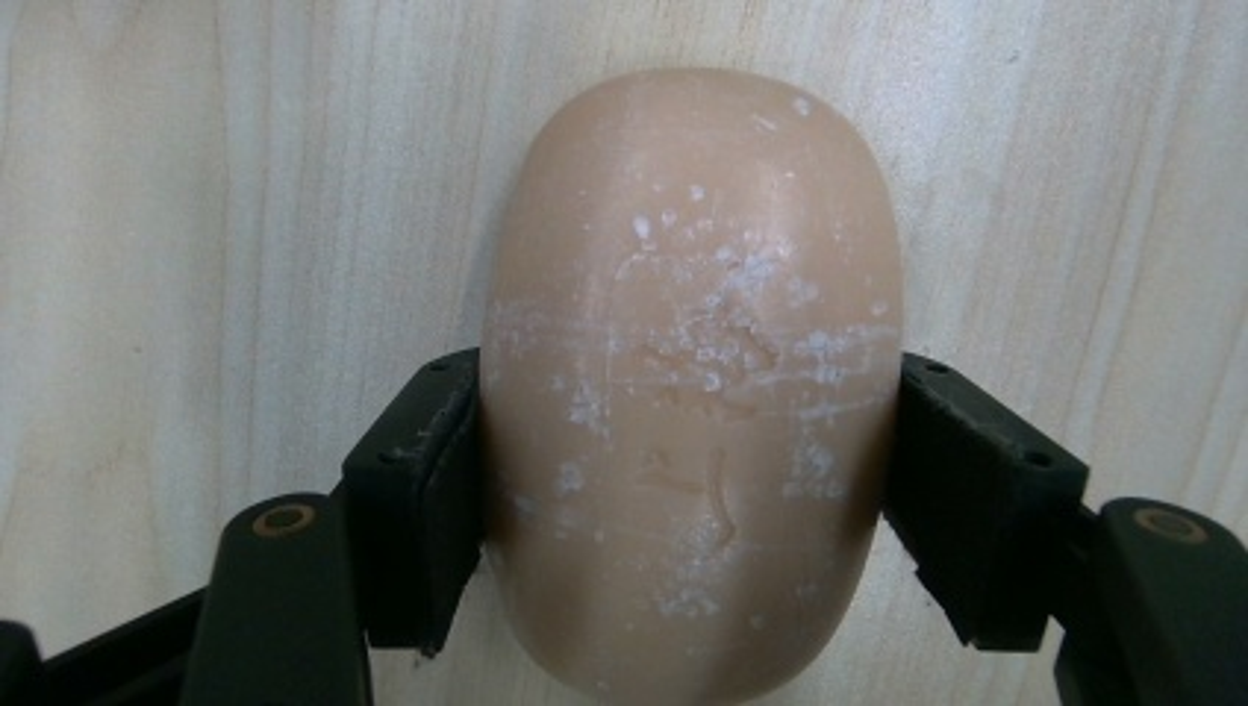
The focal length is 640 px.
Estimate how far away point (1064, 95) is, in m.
0.099
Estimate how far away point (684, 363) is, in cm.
7.1
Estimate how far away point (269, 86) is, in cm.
9.9
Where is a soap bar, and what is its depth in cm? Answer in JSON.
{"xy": [690, 345], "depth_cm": 7.1}
